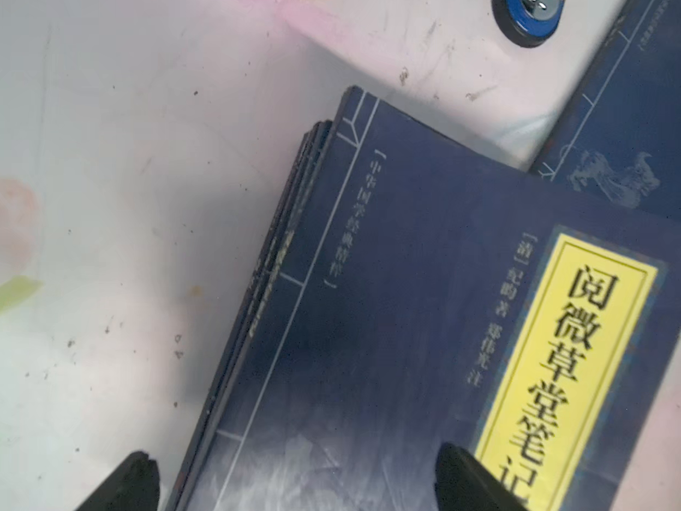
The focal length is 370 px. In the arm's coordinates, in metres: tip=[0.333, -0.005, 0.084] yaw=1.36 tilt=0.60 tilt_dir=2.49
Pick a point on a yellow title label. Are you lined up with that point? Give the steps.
Yellow title label: at (593, 287)
Going straight down, the gripper lands at: (275, 415)
Error right in the picture ≈ 0.104 m
Error up in the picture ≈ 0.039 m
Picture right, in the arm's axes = (cos(yaw), sin(yaw)) = (cos(1.36), sin(1.36)) = (0.209, 0.978)
Picture up, in the arm's axes = (-sin(yaw), cos(yaw)) = (-0.978, 0.209)
Move = error right * picture right + error up * picture up = 0.104 * (0.209, 0.978) + 0.039 * (-0.978, 0.209) = (-0.016, 0.110) m
Goal = tip + move = (0.333, -0.005) + (-0.016, 0.110) = (0.317, 0.105) m
Distance to move = sqrt((-0.016)^2 + 0.110^2) = 0.111 m
Lined up (within 0.02 m)? 0.111 >= 0.02, so no
